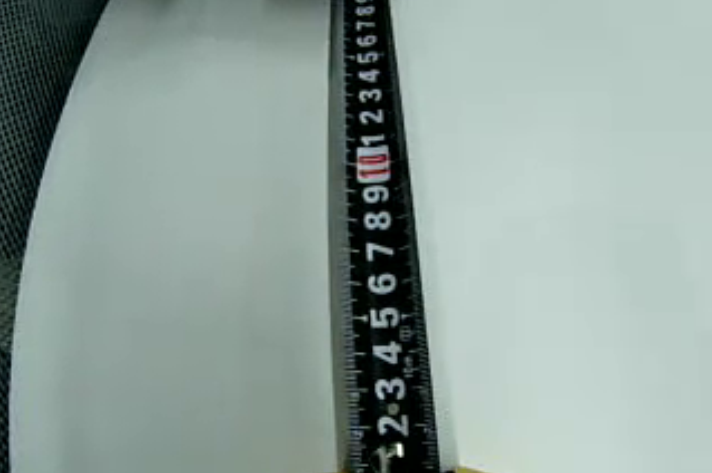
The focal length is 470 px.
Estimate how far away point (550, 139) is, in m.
0.17
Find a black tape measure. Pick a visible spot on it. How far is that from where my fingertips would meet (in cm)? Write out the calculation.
Where the fingertips would meet: pixel (413, 454), depth ~ 12.5 cm
Black tape measure: pixel (391, 449), depth ~ 10.9 cm
Ahead = object depth - fingertip depth = 10.9 - 12.5 = -1.6 cm
Right of the fingertips ~ -0.6 cm
Down from the fingertips ~ -0.9 cm
Total distance = sqrt(ahead**2 + right**2 + down**2) = sqrt((-1.6)**2 + (-0.6)**2 + (-0.9)**2) = 1.9 cm
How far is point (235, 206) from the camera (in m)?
0.16
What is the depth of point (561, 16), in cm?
19.7
